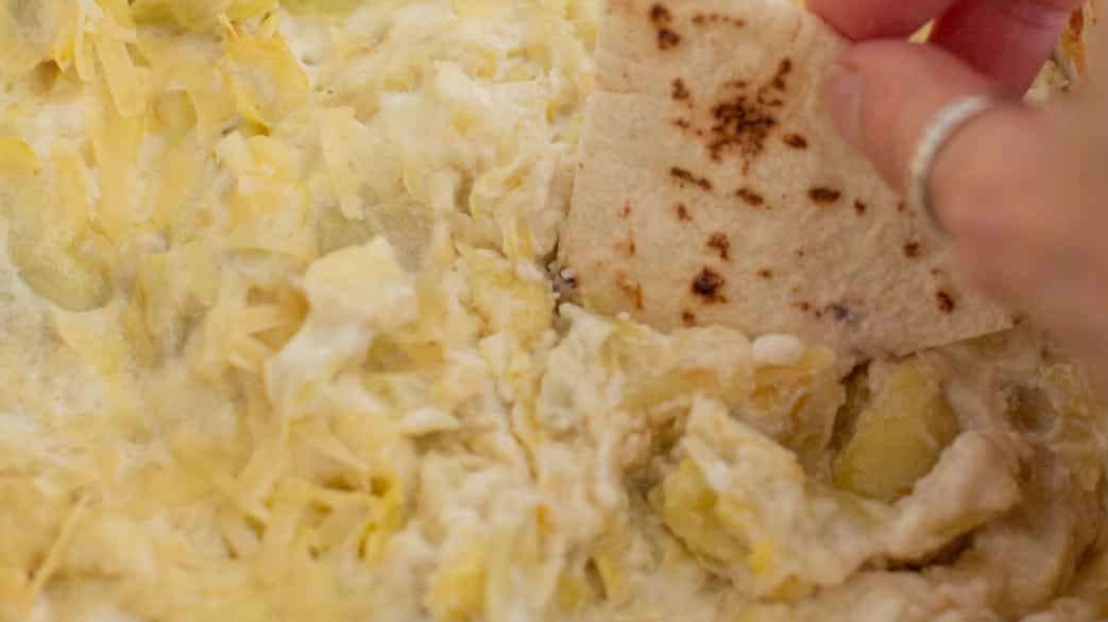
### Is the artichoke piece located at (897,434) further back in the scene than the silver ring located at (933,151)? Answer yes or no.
yes

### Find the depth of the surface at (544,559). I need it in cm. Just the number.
43.5

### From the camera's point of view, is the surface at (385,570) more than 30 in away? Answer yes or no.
no

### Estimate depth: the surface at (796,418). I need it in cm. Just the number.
45.4

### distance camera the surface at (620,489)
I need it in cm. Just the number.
44.3

